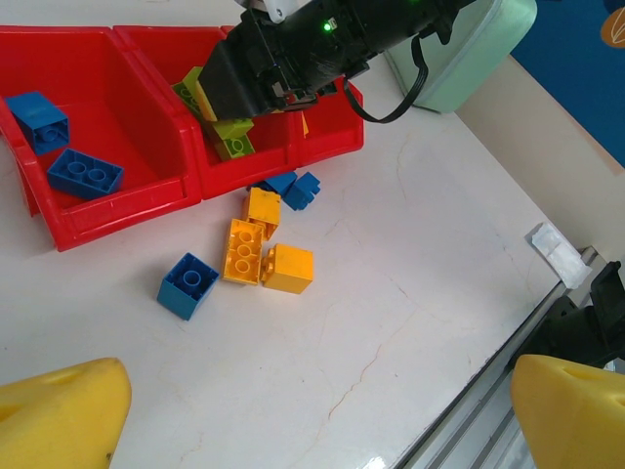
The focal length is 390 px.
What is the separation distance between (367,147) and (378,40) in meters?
0.313

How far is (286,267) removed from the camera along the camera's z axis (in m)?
0.348

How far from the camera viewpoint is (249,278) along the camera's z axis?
13.44 inches

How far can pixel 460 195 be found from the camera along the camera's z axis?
60.5 centimetres

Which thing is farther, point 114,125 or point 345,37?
point 114,125

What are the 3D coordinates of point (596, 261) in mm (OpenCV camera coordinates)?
(520, 50, 698)

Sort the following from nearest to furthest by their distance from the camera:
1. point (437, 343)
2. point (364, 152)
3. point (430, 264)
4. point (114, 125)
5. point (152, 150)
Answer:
point (152, 150) < point (114, 125) < point (437, 343) < point (430, 264) < point (364, 152)

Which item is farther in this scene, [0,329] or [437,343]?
[437,343]

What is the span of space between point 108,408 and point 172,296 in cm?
21.8

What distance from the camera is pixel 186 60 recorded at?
16.87 inches

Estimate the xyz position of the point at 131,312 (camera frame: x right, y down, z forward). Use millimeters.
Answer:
(-143, 61, 300)

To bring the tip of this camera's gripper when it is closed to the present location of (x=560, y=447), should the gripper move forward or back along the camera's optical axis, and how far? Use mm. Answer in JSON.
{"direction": "back", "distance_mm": 17}

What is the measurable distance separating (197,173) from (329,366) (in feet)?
0.686

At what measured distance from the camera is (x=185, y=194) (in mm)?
331

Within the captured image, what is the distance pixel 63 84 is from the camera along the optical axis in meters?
0.360

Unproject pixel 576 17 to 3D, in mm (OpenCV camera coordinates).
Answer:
(446, -366, 643)

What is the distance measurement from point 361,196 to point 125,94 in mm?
289

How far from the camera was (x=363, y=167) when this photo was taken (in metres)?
0.533

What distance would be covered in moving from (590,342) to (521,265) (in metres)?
0.156

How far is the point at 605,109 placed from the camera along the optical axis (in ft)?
2.130

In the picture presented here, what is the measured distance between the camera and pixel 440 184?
1.969 feet

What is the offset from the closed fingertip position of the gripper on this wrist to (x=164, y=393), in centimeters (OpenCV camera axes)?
(-11.0, 8.2, 18.6)

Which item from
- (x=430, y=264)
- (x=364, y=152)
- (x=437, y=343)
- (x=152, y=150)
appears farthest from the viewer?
(x=364, y=152)

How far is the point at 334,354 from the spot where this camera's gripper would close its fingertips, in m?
0.276

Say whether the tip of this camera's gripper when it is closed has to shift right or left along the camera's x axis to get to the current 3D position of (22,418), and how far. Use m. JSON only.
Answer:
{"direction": "left", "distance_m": 0.051}

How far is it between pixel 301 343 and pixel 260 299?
0.055 meters

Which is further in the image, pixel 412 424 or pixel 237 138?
pixel 237 138
